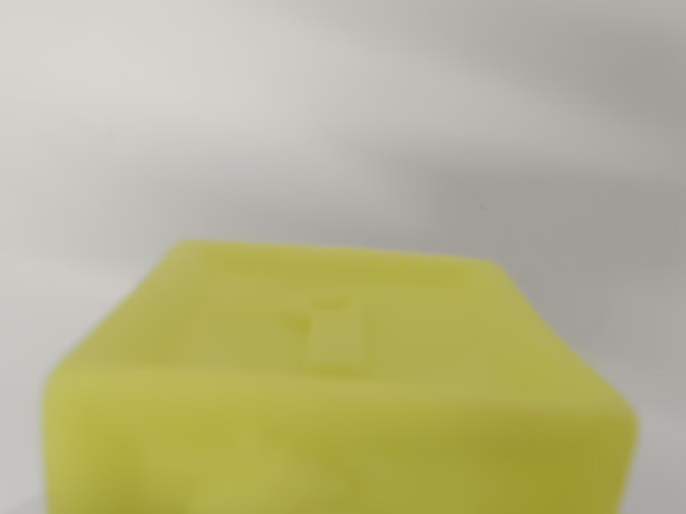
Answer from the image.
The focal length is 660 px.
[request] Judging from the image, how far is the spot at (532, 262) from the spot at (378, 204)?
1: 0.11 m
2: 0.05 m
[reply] 2
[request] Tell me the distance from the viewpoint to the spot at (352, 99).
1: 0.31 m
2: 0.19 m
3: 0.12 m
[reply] 2
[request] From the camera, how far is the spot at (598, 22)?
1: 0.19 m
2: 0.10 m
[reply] 1
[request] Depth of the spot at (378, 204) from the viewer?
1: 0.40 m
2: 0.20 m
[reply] 2
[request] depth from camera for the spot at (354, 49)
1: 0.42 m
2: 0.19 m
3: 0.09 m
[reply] 2
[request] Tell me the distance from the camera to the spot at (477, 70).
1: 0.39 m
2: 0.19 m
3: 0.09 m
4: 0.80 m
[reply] 2
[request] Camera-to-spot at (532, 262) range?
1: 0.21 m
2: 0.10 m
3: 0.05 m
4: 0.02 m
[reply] 1
